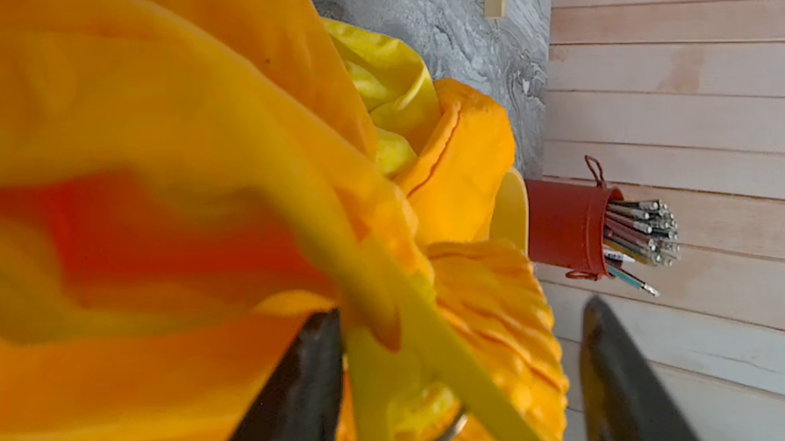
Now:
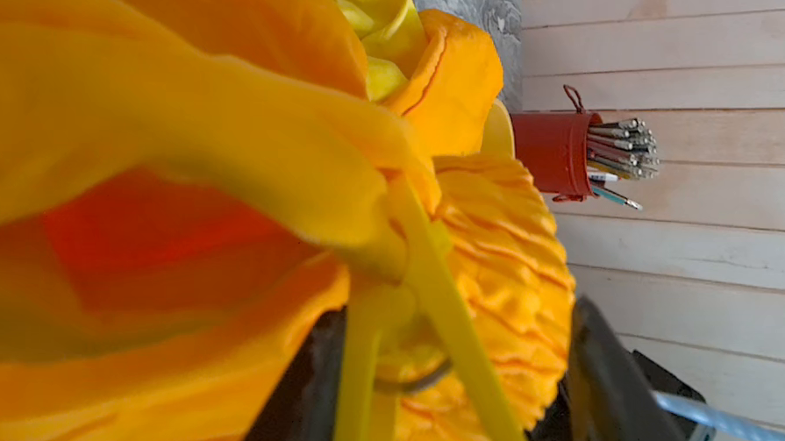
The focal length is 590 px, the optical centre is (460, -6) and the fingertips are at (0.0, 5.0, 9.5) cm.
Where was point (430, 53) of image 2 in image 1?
[441, 128]
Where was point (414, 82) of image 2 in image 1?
[423, 159]
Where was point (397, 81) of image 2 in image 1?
[406, 157]
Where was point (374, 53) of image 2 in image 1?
[385, 126]
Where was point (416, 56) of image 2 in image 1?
[427, 130]
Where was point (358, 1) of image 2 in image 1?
[374, 68]
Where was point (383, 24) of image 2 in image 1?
[397, 95]
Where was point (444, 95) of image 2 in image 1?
[453, 171]
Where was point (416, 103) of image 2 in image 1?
[423, 181]
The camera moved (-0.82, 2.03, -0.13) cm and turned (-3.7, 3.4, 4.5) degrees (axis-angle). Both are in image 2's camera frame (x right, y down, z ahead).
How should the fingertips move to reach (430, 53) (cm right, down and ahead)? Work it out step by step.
Same point in image 1: (441, 128)
Lens distortion: small, but non-square pixels can throw off triangulation
Estimated depth ~ 33.6 cm
Right of the camera ~ -1.7 cm
Down from the camera ~ 3.1 cm
From the fingertips = (right, down, depth) - fingertips = (-1.7, 3.1, 33.6) - (0.0, 5.0, 9.5) = (-1.7, -1.9, 24.1) cm
Would closing now pinch that exact spot? no
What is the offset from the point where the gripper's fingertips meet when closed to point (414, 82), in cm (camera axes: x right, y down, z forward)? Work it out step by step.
Same point in image 1: (423, 159)
Lens distortion: small, but non-square pixels can throw off triangulation
Estimated depth ~ 31.3 cm
Right of the camera ~ -2.4 cm
Down from the camera ~ 4.4 cm
From the fingertips = (right, down, depth) - fingertips = (-2.4, 4.4, 31.3) - (0.0, 5.0, 9.5) = (-2.4, -0.6, 21.8) cm
Would closing now pinch that exact spot? no
